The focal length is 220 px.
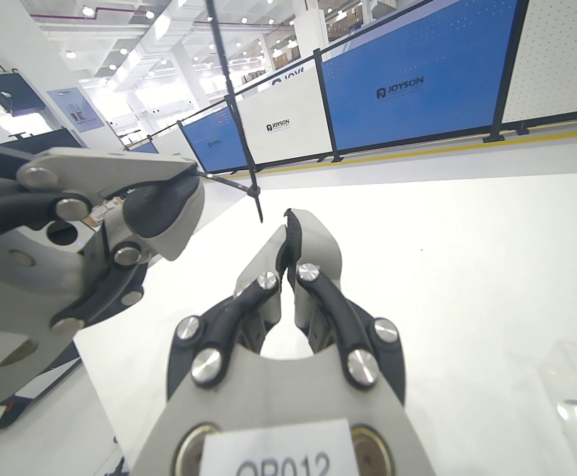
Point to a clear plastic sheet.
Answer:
(563, 382)

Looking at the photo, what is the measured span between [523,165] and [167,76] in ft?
21.677

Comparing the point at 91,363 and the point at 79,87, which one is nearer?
the point at 91,363

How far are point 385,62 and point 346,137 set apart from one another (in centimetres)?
72.9

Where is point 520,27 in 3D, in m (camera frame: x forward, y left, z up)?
(1.275, -1.470, 1.282)

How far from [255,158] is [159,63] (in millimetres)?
4117

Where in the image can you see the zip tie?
[251,188]

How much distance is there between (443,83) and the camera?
1663 millimetres

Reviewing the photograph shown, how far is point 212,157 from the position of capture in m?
3.518

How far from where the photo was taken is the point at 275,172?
278.5 cm

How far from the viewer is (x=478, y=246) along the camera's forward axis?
272 mm

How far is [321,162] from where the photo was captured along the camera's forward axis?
8.498ft

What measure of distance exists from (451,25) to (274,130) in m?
1.846

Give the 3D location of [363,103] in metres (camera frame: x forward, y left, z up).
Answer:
(2.073, -0.738, 1.267)

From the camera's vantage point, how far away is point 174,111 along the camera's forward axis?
4901 millimetres

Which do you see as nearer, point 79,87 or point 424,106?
point 424,106

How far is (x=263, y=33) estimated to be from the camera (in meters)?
5.330

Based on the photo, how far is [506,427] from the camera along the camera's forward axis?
143mm

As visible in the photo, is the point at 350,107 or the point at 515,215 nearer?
the point at 515,215
